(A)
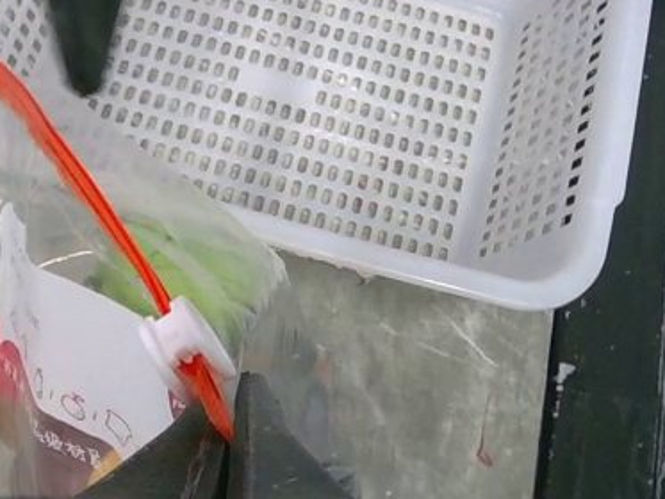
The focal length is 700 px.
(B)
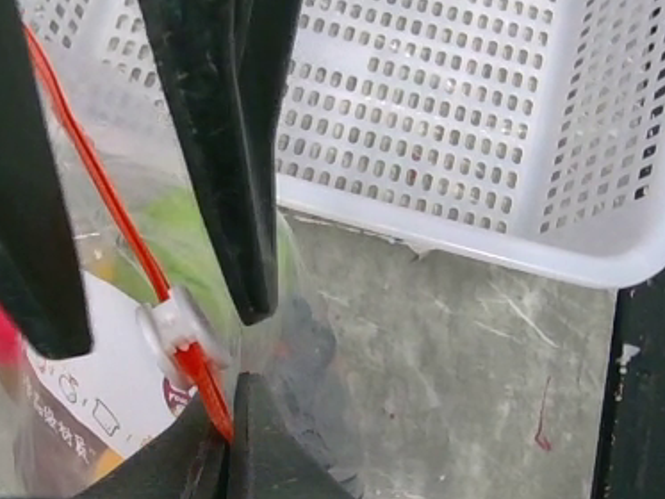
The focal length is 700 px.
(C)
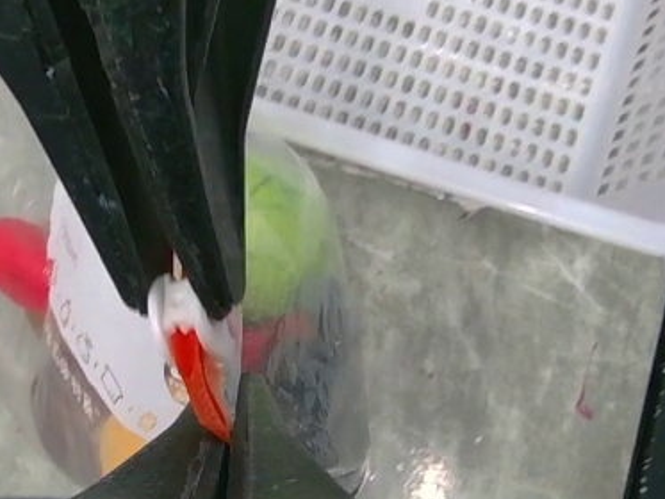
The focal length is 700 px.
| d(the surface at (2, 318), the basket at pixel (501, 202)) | 263 mm |
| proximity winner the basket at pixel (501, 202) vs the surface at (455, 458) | the basket at pixel (501, 202) |
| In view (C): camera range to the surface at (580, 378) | 382 mm |
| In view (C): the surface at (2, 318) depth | 363 mm |
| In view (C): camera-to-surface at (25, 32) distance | 83 mm |
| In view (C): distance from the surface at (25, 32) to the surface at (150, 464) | 56 mm |
